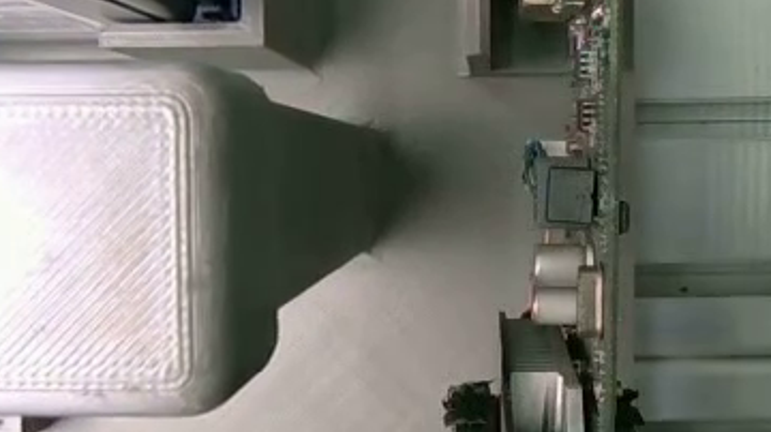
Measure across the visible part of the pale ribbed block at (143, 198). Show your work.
Actual size ~ 2.7 cm
Endpoints: (143, 67), (143, 413)
Size in the image = 413 - 67 = 346 px
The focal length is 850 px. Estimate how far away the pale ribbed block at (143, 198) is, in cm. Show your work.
Depth = focal length * actual size / size in the image = 850 * 2.7 / 346 = 6.6 cm
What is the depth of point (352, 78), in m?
0.205
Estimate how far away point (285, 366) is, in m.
0.207
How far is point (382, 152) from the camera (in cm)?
20.5
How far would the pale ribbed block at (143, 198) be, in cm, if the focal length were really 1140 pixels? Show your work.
Depth = focal length * actual size / size in the image = 1140 * 2.7 / 346 = 8.9 cm
